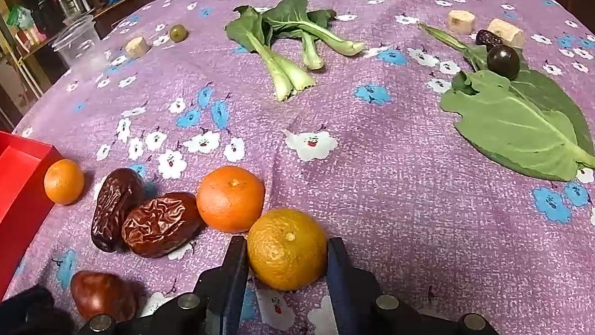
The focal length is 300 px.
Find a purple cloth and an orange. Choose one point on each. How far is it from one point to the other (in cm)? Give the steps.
Purple cloth: pixel (456, 234), depth ≈ 11.9 cm
Orange: pixel (286, 243), depth ≈ 10.8 cm
Gap in the image plane ≈ 7.9 cm
Depth gap = 11.9 - 10.8 = 1.1 cm
Total distance = √(gap in the image plane² + depth gap²) = √(7.9² + 1.1²) = 8.0 cm
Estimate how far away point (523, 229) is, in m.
0.108
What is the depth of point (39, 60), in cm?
144.4
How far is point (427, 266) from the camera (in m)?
0.113
